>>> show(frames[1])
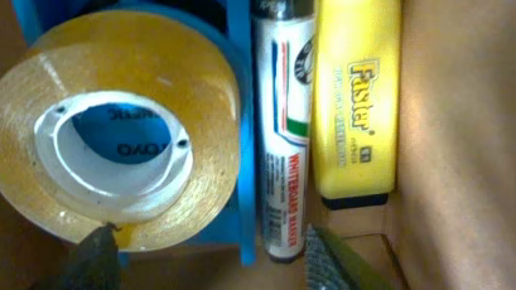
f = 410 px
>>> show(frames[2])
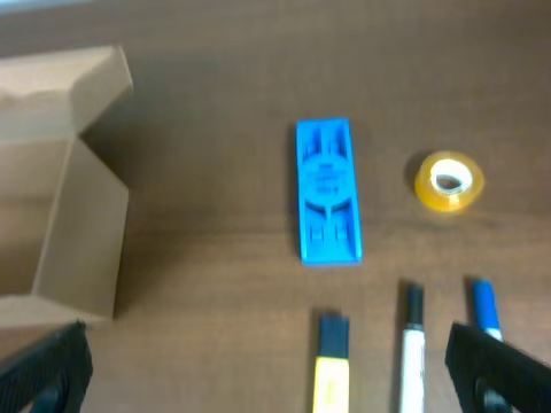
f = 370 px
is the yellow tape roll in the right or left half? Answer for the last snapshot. Right
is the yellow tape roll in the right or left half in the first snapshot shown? Left
